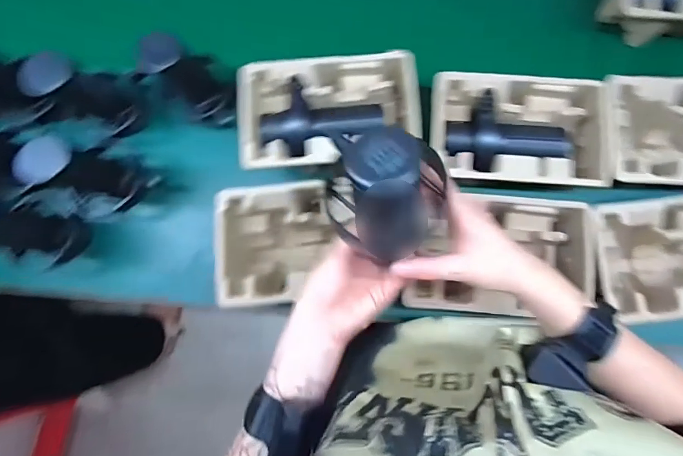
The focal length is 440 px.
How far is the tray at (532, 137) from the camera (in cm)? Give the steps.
Edges: (430, 124), (608, 134)
Physical span ≈ 24.7 cm
Span in the image = sqrt((608 - 430)^2 + (134 - 124)^2) = 178 px
Distance = focal length * physical span / span in the image = 440 * 24.7 / 178 = 61.1 cm
